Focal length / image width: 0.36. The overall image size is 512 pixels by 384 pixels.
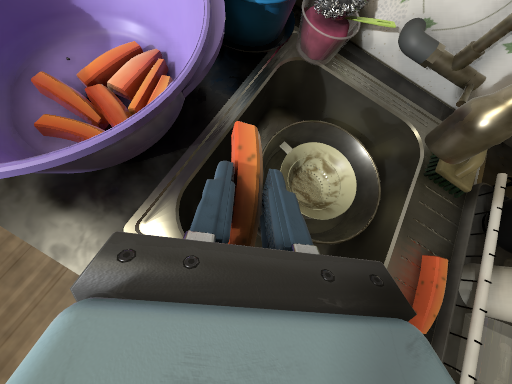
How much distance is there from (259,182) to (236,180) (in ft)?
0.054

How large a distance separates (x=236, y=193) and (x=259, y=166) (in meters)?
0.027

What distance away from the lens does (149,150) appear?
0.308 meters

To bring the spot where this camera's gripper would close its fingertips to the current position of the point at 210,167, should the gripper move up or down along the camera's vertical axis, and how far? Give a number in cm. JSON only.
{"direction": "up", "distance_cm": 3.7}

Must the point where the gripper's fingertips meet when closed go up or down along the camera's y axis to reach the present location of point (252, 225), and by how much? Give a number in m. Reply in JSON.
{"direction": "down", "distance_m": 0.030}

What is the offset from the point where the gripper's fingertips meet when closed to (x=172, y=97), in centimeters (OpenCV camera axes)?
(-7.4, -8.2, 3.7)

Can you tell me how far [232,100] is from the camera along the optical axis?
1.159 ft

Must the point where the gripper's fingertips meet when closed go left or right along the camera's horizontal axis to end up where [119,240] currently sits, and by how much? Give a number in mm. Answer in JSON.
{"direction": "left", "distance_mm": 35}

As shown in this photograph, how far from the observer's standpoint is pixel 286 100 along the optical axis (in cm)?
52.1

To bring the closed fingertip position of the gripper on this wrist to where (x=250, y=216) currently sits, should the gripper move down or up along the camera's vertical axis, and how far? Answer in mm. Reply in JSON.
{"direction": "down", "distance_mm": 24}

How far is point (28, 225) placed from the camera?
0.842 feet

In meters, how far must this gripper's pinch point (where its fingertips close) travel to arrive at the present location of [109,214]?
0.236

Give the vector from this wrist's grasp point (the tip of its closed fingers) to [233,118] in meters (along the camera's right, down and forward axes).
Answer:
(-0.033, -0.120, 0.192)

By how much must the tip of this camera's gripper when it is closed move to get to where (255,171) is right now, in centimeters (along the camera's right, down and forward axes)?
(0.6, -0.6, -1.1)

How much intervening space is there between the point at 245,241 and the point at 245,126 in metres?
0.087

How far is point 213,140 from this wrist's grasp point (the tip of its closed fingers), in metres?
0.202

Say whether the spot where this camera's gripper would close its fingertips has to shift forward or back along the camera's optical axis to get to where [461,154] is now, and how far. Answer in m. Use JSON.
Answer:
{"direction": "forward", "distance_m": 0.028}

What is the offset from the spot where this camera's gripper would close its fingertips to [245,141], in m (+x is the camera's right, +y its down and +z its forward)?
(-0.002, -0.030, -0.003)

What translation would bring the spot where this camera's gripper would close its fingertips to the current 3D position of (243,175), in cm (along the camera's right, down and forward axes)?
(-0.3, -0.3, -1.2)

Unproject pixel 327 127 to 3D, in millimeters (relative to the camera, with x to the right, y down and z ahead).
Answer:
(165, -149, 458)
